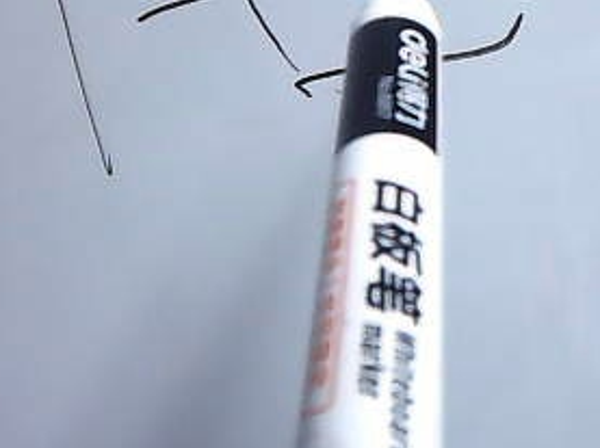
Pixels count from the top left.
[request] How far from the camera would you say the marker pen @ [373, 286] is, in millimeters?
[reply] Looks like 112 millimeters.
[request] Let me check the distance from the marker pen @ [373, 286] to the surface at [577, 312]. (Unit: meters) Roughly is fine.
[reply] The distance is about 0.33 meters.
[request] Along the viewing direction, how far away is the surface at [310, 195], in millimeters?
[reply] Somewhere near 424 millimeters.
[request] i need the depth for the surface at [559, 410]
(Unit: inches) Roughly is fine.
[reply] Its depth is about 18 inches.
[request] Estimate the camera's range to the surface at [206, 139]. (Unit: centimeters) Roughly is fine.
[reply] 42 centimeters or so.
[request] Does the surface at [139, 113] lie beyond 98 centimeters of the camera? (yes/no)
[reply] no
